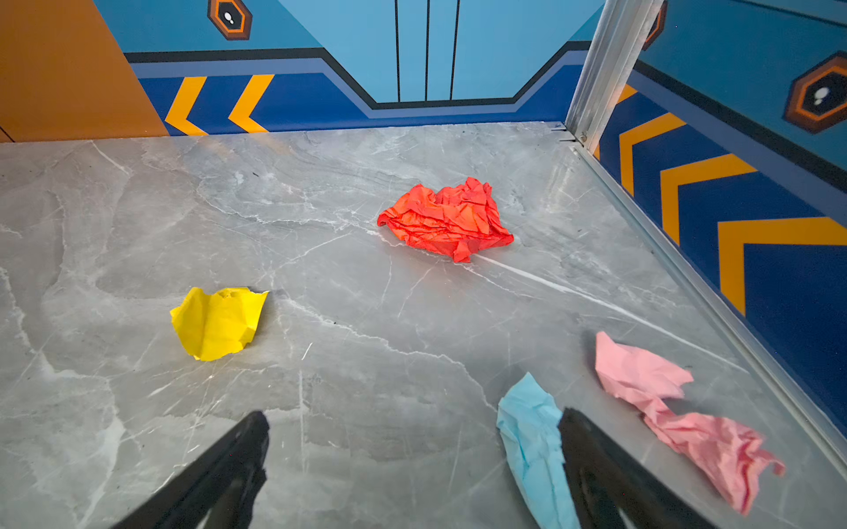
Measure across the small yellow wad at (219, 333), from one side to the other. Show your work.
Real size ≈ 4.4 cm
Opposite edges: (219, 291), (219, 358)
Apparent size = 358 - 291 = 67 px
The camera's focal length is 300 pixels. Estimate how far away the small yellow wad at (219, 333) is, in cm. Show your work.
Depth = focal length * real size / apparent size = 300 * 4.4 / 67 = 19.7 cm
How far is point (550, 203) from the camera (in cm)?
29.3
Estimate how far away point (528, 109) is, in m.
0.436
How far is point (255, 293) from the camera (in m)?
0.210
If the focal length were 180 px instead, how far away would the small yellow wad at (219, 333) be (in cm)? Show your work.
Depth = focal length * real size / apparent size = 180 * 4.4 / 67 = 11.8 cm
